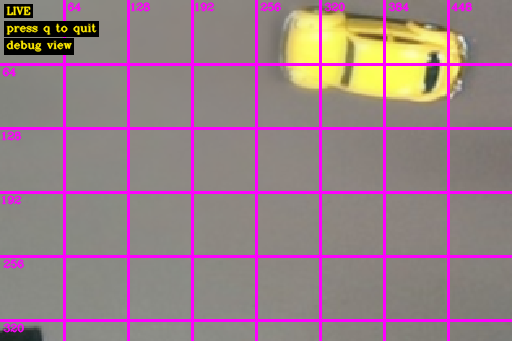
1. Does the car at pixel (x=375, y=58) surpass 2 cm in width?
yes
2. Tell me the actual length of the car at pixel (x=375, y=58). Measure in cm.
11.1 cm.
